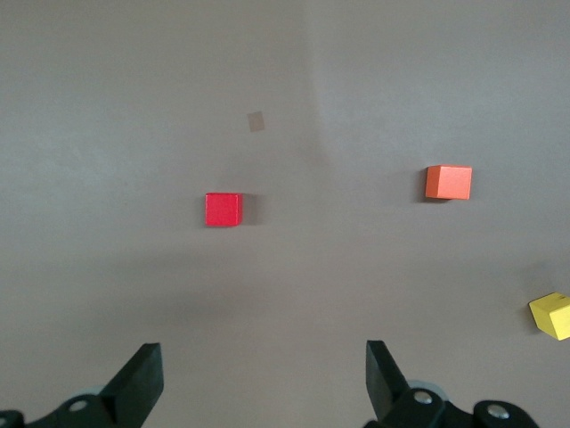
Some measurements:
1. The orange cube at (448, 182) would end up on which side, left or right, if the picture were turned through 360°?
right
2. In the camera's view, shifting the gripper which way, left or right, would narrow the sideways gap to the red block at (223, 205)?
left
3. If a tracker's offset is estimated x minus true x (rightward positive), and it put the estimate on the red block at (223, 205) when the truth was the orange cube at (448, 182), is the offset negative or positive?
negative
